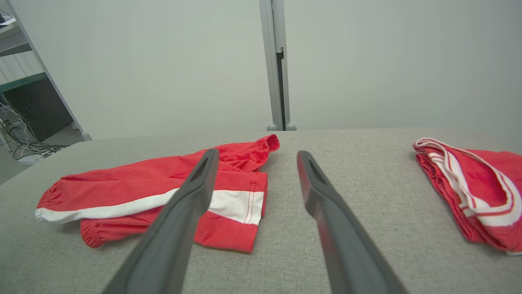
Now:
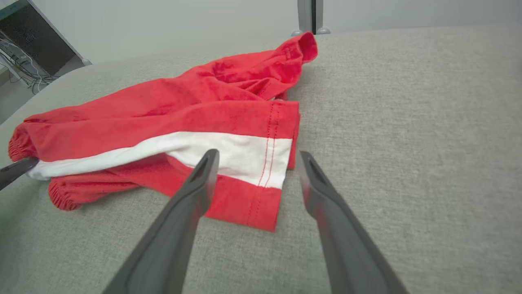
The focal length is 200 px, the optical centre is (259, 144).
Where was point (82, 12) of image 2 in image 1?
[97, 96]
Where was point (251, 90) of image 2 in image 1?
[237, 166]
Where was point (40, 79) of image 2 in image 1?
[26, 145]
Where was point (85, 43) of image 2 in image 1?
[89, 119]
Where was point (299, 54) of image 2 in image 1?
[267, 147]
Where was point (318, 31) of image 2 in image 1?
[287, 125]
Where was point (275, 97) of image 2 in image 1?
[253, 171]
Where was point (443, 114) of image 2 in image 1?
[353, 184]
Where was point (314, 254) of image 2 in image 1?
[273, 267]
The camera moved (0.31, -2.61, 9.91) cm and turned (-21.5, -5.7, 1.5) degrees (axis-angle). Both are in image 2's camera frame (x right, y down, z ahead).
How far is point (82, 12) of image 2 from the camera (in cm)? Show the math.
Match in image 1: (97, 96)
Lens distortion: too large to triangulate
Estimated depth ≈ 69.3 cm
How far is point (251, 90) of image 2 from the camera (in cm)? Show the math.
Match in image 1: (237, 166)
Lens distortion: small
With the camera's turn undone = (237, 166) rotated by (21.5, 5.7, -1.5) degrees = (256, 90)
Parallax in x = 256 − 251 = 5 px, too small to triangulate
Estimated depth ≈ 17.1 cm
